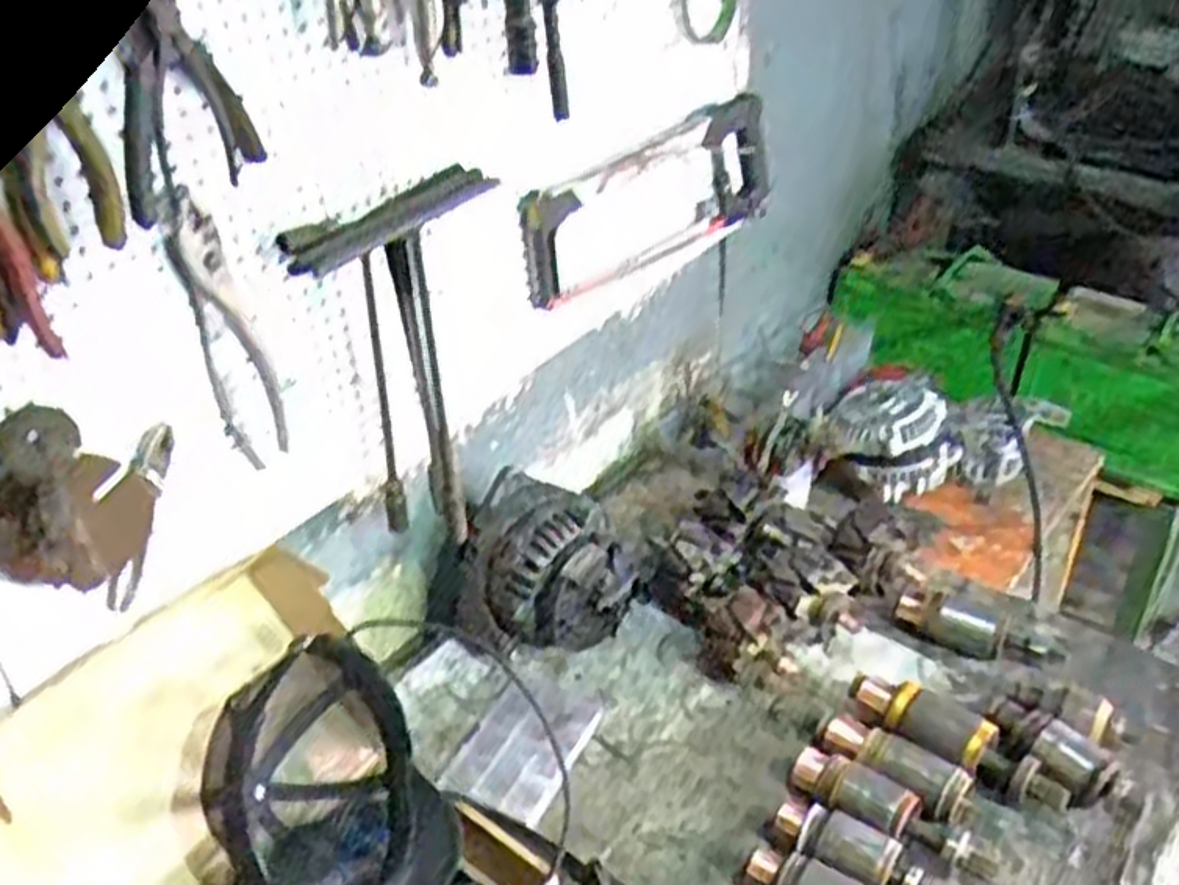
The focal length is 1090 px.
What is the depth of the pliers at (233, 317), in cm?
82.4
